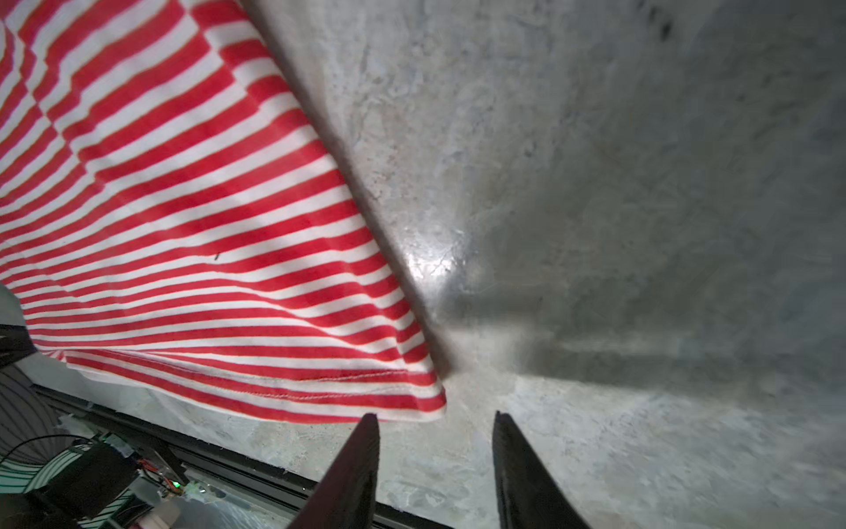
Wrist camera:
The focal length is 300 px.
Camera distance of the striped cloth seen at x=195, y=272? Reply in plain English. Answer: That's 0.142 metres.
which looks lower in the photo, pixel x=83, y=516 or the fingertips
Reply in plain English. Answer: In the photo, pixel x=83, y=516 appears lower than the fingertips.
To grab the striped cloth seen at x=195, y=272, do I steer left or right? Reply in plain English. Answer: Left, judging by the image.
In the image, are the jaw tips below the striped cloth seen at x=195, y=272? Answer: Yes.
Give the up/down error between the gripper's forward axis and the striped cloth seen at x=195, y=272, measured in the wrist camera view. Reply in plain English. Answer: It's 0.019 metres up.
